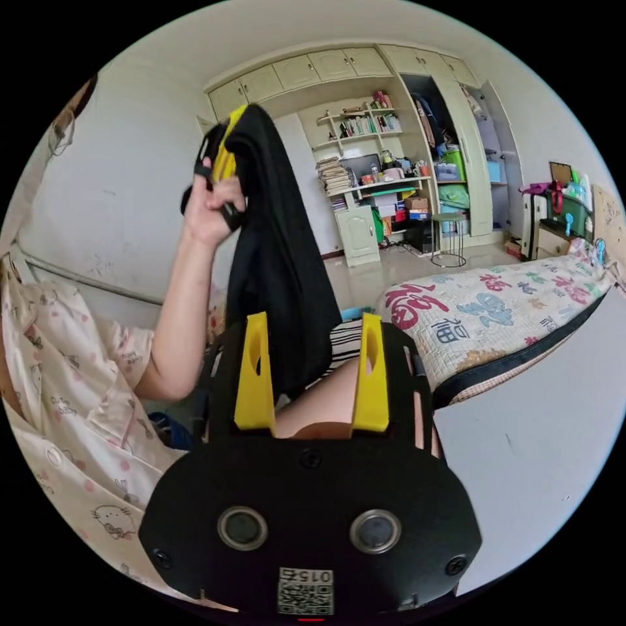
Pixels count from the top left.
1. Say the depth of point (394, 214).
7.7 ft
2. Please report the distance between the lens and point (398, 210).
7.6 ft
3. Give me the range from the camera to point (426, 232).
6.8 ft
4. Tell me how far into the scene point (334, 204) sits, measured from the camera.
7.4 ft
5. Camera distance of point (357, 252)?
8.0 ft
6. depth from camera for point (417, 238)
7.5 ft
7. Depth estimate for point (304, 173), please.
8.1 ft
